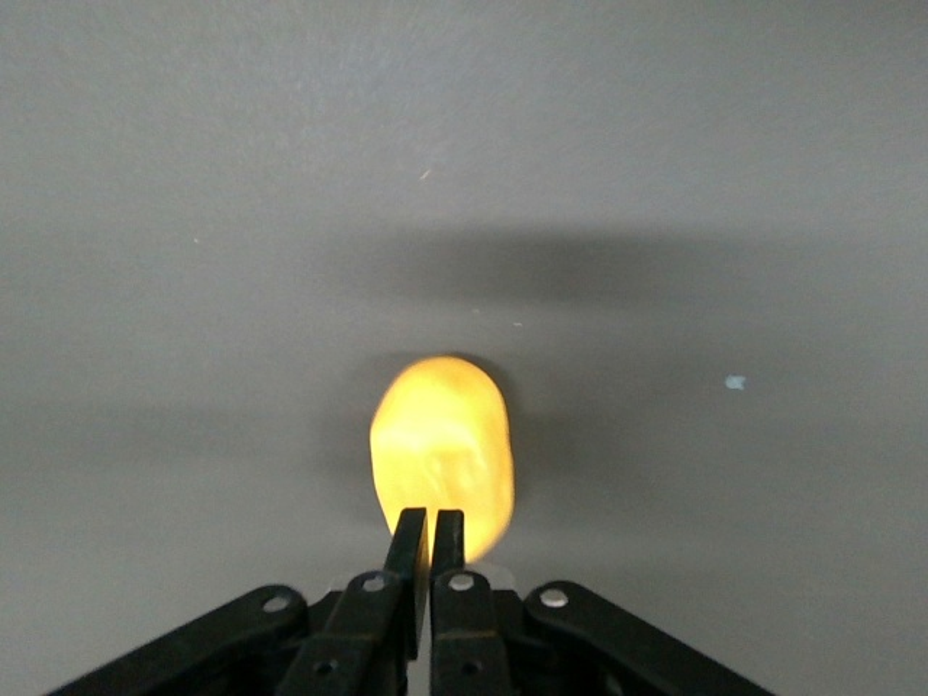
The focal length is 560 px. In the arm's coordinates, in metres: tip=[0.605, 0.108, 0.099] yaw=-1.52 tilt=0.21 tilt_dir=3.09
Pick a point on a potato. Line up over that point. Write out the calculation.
Potato: pixel (442, 453)
Where the gripper would land: (442, 487)
Error right in the image ≈ 0.001 m
Error up in the image ≈ 0.013 m
Image right, in the arm's axes = (cos(yaw), sin(yaw)) = (cos(-1.52), sin(-1.52)) = (0.051, -0.999)
Image up, in the arm's axes = (-sin(yaw), cos(yaw)) = (0.999, 0.051)
Move = error right × image right + error up × image up = 0.001 × (0.051, -0.999) + 0.013 × (0.999, 0.051) = (0.013, 0.000) m
Target = tip + move = (0.605, 0.108) + (0.013, 0.000) = (0.618, 0.108) m
Length of the move = √(0.013² + 0.000²) = 0.013 m
Lined up already (within 0.02 m)? 0.013 < 0.02, so yes
